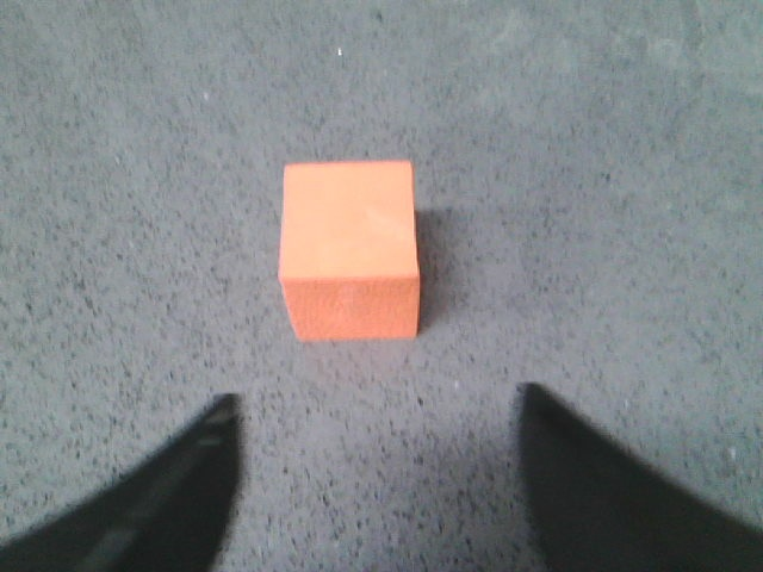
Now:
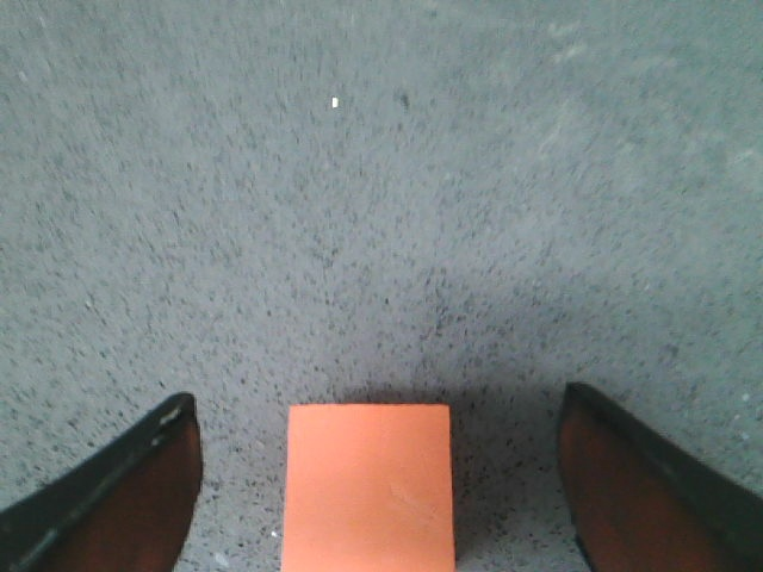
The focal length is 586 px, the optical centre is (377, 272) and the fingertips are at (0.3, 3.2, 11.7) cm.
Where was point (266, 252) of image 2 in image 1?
[265, 121]
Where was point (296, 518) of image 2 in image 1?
[290, 234]
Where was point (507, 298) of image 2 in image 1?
[467, 147]
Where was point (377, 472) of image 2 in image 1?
[354, 203]
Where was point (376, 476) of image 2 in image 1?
[353, 205]
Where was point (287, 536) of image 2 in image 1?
[284, 245]
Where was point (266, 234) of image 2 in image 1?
[264, 109]
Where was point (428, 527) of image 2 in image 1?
[395, 233]
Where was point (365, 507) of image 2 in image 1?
[345, 224]
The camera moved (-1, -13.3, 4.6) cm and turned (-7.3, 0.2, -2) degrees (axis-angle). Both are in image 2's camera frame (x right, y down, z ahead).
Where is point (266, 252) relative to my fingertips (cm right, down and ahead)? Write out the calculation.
Same point in image 1: (265, 121)
Lens distortion: small
With the camera's turn undone = (265, 121) rotated by (7.3, -0.2, 2) degrees = (265, 34)
Shift in y = 34 - 252 = -218 px
Pixels from centre = 34 - 272 = -238 px
Depth = (focal length * move down - pixels from centre * move ahead) / shift = (586 * (-13.3) - (-238) * 4.6) / (-218) = (-7793.8 - (-1094.8)) / (-218) = -6699 / (-218) = 30.7 cm
Right of the camera = (x - centre x) * depth / focal length = (266 - 377) * 30.7 / 586 = -5.8 cm
Down from the camera = (y - centre y) * depth / focal length = (252 - 272) * 30.7 / 586 = -1.0 cm
From the fingertips = (right, down, depth) - fingertips = (-5.8, -1.0, 30.7) - (0.3, 3.2, 11.7) = (-6.1, -4.2, 19.0) cm
Between the fingers? no
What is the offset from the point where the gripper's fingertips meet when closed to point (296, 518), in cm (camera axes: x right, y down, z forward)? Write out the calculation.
Same point in image 1: (290, 234)
Lens distortion: small
With the camera's turn undone = (290, 234) rotated by (7.3, -0.2, 2) degrees = (289, 155)
Shift in y = 155 - 518 = -363 px
Pixels from centre = 155 - 272 = -117 px
Depth = (focal length * move down - pixels from centre * move ahead) / shift = (586 * (-13.3) - (-117) * 4.6) / (-363) = (-7793.8 - (-538.2)) / (-363) = -7255.6 / (-363) = 20.0 cm
Right of the camera = (x - centre x) * depth / focal length = (296 - 377) * 20.0 / 586 = -2.8 cm
Down from the camera = (y - centre y) * depth / focal length = (518 - 272) * 20.0 / 586 = 8.4 cm
From the fingertips = (right, down, depth) - fingertips = (-2.8, 8.4, 20.0) - (0.3, 3.2, 11.7) = (-3.1, 5.2, 8.3) cm
Between the fingers? no
